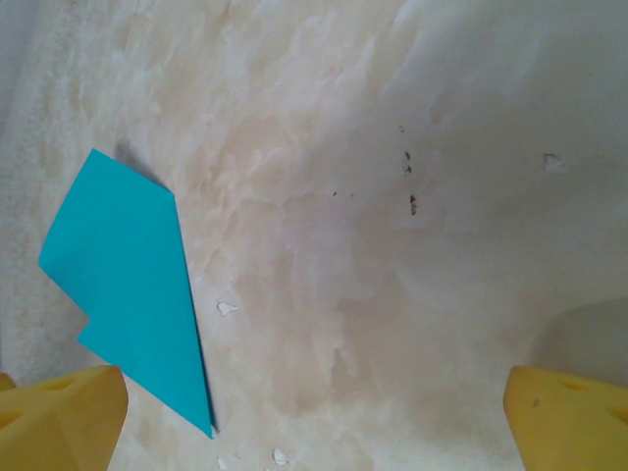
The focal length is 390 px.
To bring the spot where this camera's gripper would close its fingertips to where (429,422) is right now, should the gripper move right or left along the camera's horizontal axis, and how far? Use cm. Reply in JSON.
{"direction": "right", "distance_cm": 3.5}

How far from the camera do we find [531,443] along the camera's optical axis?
84mm

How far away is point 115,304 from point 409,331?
19.4 centimetres

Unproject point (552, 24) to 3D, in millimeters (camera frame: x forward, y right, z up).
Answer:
(97, 61, 55)

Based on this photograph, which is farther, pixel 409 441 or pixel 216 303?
pixel 216 303

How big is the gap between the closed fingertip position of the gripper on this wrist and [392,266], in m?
0.051

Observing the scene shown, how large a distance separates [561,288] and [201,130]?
18.7 centimetres

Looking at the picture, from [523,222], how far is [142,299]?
0.685ft

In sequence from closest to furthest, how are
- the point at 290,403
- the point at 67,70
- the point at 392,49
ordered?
the point at 392,49
the point at 290,403
the point at 67,70

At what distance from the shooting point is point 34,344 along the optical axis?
0.479 m

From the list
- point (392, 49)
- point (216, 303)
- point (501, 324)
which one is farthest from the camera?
point (216, 303)

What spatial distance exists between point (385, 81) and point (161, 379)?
0.626ft

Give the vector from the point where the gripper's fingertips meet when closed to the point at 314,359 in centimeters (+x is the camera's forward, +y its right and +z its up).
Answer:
(5.8, -0.1, -1.2)

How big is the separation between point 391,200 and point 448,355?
0.052m

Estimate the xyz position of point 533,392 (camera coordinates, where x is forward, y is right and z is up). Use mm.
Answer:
(83, 48, -33)

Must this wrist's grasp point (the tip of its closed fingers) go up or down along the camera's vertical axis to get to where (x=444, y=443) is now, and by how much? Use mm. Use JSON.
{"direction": "down", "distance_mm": 25}

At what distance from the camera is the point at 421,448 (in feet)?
0.391

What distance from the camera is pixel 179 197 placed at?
0.230m

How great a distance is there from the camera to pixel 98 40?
1.113ft

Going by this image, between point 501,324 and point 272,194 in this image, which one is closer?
point 501,324

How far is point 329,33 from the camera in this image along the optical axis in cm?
15.0

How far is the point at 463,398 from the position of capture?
0.363ft

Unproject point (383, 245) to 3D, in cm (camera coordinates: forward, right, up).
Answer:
(13.1, 2.3, -0.2)

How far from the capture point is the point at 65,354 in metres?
0.387

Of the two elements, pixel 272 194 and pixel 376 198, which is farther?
pixel 272 194

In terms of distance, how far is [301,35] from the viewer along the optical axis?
161mm

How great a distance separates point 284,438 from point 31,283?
48.8cm
